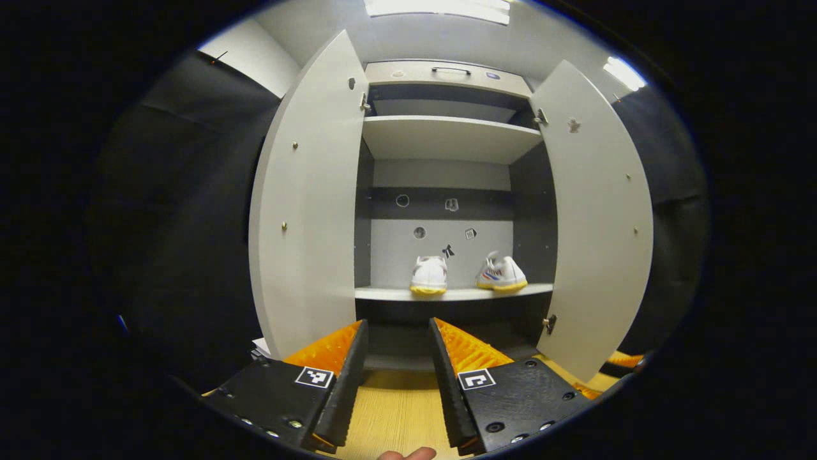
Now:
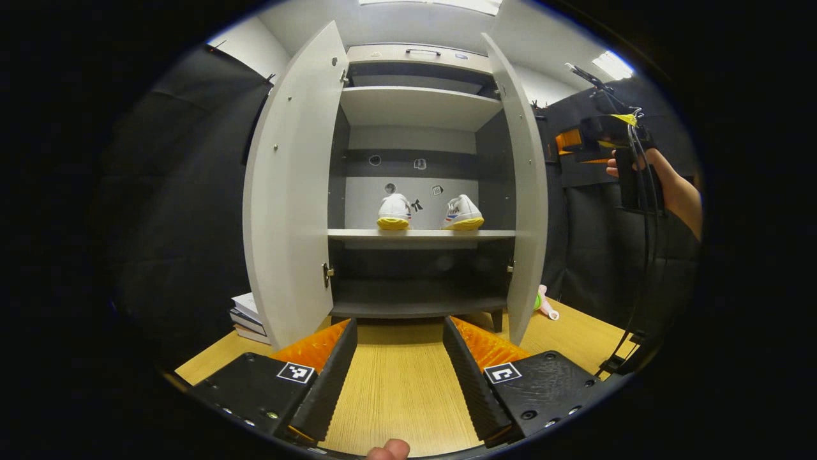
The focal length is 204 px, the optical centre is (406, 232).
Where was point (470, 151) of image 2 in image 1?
[505, 187]
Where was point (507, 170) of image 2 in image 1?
[549, 216]
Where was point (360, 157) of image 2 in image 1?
[387, 197]
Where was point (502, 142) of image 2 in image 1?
[543, 182]
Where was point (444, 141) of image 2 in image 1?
[477, 177]
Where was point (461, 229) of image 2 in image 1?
[502, 291]
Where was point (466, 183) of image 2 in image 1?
[500, 224]
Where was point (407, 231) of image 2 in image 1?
[443, 295]
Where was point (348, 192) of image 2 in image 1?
[373, 238]
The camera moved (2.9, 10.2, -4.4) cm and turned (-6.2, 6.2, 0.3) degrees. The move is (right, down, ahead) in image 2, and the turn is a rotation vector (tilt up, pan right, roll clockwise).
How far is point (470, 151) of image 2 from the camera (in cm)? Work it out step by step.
In image 1: (505, 187)
Lens distortion: too large to triangulate
Depth: about 71.1 cm
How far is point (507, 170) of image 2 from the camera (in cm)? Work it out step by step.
In image 1: (549, 216)
Lens distortion: too large to triangulate
Depth: about 49.9 cm
